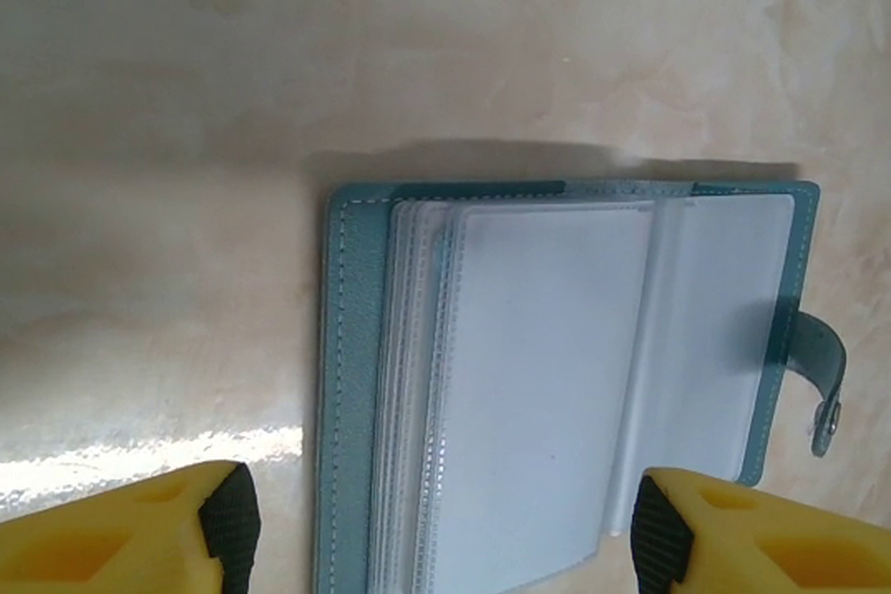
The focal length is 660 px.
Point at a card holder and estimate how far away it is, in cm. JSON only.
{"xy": [661, 397], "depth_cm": 17.7}
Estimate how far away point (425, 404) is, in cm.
13.5
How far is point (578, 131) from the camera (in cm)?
15.5
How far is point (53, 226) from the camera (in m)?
0.105
